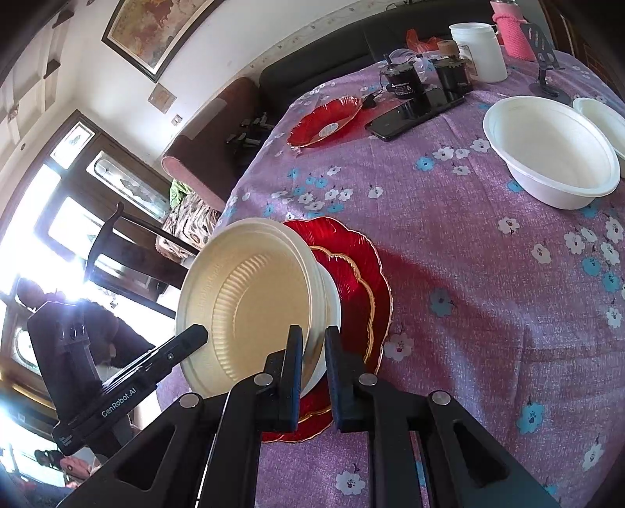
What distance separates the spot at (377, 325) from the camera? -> Approximately 15.3 cm
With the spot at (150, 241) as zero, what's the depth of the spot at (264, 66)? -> Approximately -117.6 cm
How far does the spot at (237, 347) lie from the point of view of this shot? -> Approximately 18.9 cm
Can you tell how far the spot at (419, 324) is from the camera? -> Approximately 16.7 cm
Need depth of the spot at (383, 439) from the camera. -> Approximately 5.0 cm
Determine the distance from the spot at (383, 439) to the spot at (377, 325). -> Approximately 10.6 cm
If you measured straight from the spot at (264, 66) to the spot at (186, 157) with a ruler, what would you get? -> Approximately 99.6 cm
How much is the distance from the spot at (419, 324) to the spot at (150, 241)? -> Approximately 309.9 cm
